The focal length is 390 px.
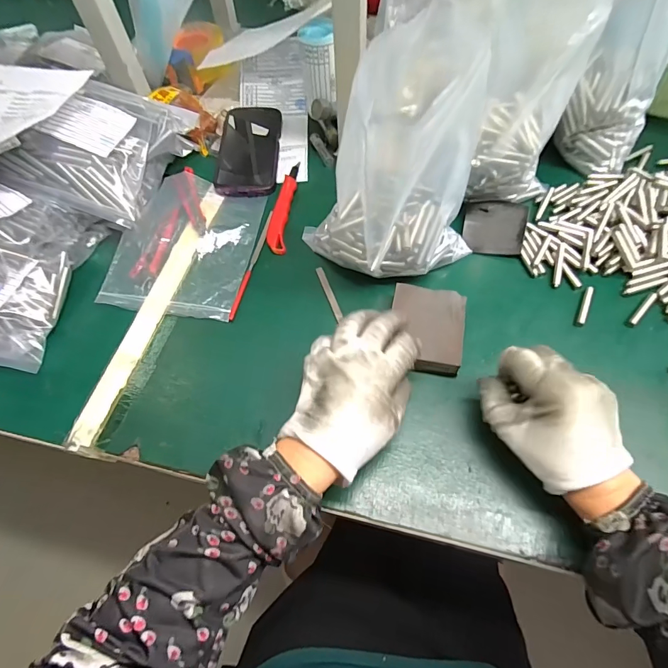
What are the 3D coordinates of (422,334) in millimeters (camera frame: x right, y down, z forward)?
(80, 0, 359)

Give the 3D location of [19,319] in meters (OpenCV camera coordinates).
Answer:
(-0.324, -0.015, 0.408)

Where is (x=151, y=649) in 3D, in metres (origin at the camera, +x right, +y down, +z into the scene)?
(-0.106, 0.182, 0.228)

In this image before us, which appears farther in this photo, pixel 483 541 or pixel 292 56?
pixel 292 56

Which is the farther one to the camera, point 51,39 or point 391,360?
point 51,39

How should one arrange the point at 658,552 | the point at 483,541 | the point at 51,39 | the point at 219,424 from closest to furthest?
the point at 658,552 → the point at 483,541 → the point at 219,424 → the point at 51,39

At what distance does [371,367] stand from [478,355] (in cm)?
13.1

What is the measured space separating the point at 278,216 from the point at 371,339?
23.8 centimetres

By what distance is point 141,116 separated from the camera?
0.469m

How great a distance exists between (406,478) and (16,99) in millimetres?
587

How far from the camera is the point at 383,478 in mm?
323

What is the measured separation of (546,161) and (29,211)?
61.7 centimetres

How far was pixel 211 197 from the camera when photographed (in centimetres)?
50.8

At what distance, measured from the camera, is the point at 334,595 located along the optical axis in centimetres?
49.8

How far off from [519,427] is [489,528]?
0.084m

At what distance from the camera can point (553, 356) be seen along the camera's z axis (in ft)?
0.957

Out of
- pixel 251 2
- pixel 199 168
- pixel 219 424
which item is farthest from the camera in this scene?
pixel 251 2

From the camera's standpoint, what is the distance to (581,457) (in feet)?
0.865

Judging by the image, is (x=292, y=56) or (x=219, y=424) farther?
(x=292, y=56)

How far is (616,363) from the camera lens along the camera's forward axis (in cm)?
36.4

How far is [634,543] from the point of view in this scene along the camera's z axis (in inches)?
9.33

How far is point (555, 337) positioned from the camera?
0.381m

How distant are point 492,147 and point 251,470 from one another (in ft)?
1.247
